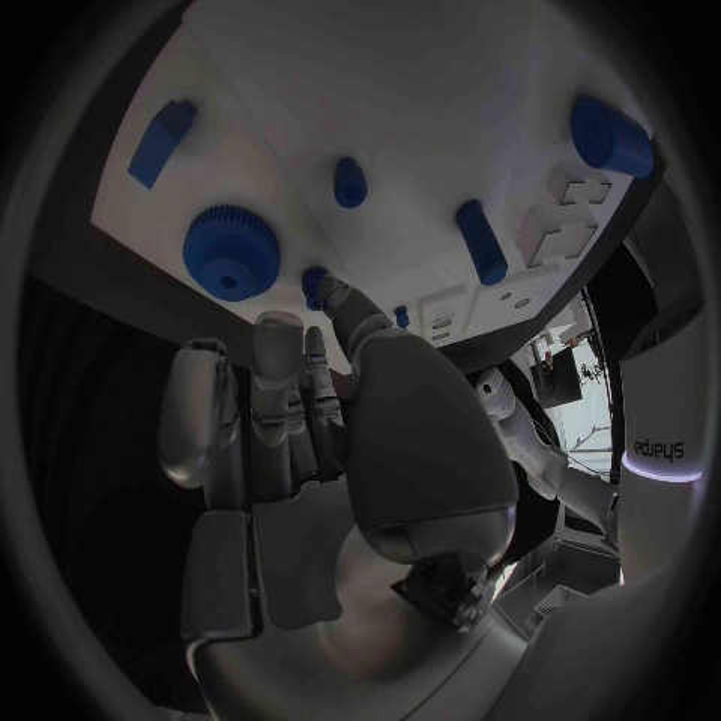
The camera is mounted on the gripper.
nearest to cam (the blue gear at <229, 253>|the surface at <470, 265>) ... the blue gear at <229, 253>
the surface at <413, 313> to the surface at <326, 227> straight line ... 15.2 cm
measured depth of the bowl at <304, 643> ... no bowl visible
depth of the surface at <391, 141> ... 6.2 cm
